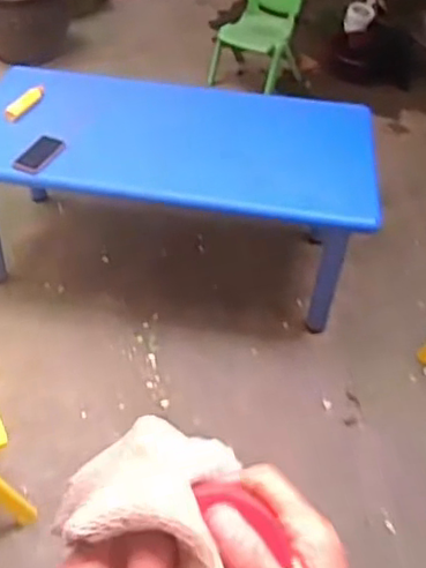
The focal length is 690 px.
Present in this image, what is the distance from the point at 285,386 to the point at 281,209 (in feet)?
1.550

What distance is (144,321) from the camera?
6.759ft

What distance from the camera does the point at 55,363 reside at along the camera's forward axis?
1.873 metres

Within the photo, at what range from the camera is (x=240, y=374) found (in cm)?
188.4

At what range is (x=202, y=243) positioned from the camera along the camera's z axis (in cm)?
221.6

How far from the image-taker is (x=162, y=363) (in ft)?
6.253

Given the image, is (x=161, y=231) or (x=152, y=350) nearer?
(x=152, y=350)

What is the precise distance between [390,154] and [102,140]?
1253 millimetres

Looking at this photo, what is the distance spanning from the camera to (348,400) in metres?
1.843

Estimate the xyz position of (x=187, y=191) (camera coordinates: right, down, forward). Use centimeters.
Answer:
(-6.7, -24.1, 173.9)

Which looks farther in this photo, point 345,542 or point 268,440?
point 268,440

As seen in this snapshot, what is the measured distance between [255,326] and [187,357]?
0.226 meters

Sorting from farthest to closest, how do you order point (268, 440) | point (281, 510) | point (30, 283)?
point (30, 283)
point (268, 440)
point (281, 510)

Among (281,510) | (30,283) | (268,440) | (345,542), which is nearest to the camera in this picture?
(281,510)

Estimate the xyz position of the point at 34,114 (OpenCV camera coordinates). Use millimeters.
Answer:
(-499, -472, 1843)

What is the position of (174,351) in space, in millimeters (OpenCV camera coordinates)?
(-108, 175, 1932)

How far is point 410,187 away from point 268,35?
2.686ft

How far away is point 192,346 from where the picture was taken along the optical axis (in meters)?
1.944

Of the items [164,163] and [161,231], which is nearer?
[164,163]

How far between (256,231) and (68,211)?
1.964ft

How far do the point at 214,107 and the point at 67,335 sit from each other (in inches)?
30.54

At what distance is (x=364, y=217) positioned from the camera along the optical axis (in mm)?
1654

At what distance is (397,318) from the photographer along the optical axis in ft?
6.684
